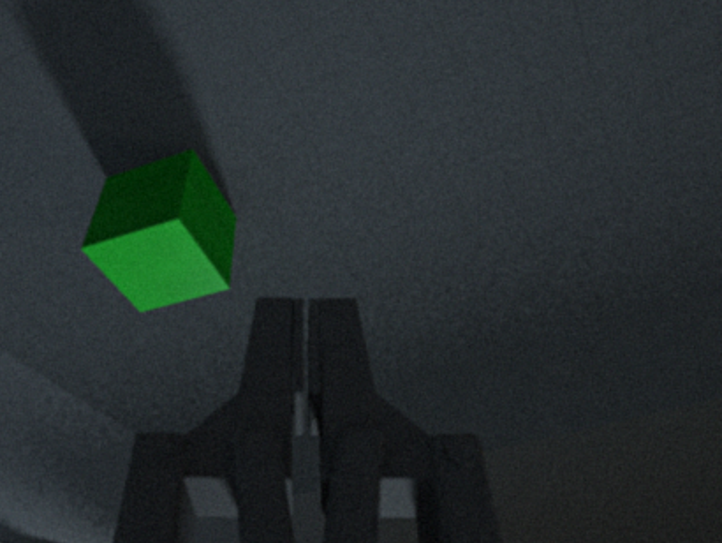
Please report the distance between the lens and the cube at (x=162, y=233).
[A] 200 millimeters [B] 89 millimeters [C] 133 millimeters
[C]
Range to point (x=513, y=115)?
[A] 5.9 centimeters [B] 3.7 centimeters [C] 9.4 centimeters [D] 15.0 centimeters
[D]
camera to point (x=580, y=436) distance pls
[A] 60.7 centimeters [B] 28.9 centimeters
[B]
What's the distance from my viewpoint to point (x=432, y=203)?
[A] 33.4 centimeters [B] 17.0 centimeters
[B]
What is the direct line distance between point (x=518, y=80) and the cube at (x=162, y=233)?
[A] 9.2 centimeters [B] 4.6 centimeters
[A]
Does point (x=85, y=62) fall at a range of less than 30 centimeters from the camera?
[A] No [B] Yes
[B]
